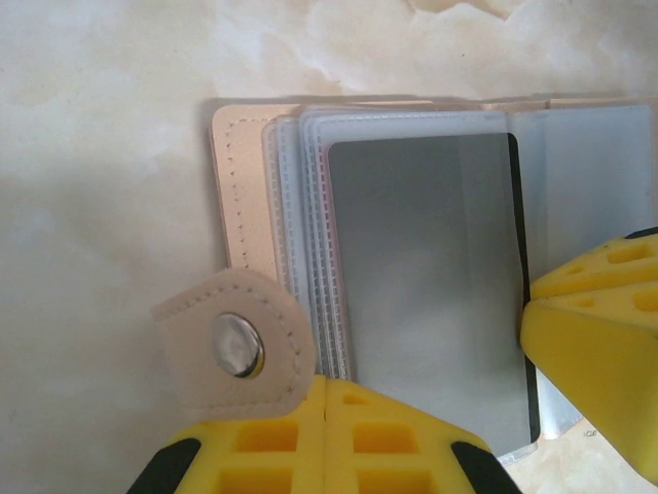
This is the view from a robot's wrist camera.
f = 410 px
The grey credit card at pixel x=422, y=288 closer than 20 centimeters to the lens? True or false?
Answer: true
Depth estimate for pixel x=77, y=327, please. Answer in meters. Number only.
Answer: 0.080
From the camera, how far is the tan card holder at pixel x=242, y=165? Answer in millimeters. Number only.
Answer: 92
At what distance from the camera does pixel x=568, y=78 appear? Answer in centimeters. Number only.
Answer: 13.5
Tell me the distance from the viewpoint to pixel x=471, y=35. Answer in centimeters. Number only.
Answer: 11.9
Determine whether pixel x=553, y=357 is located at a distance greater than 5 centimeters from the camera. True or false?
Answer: true
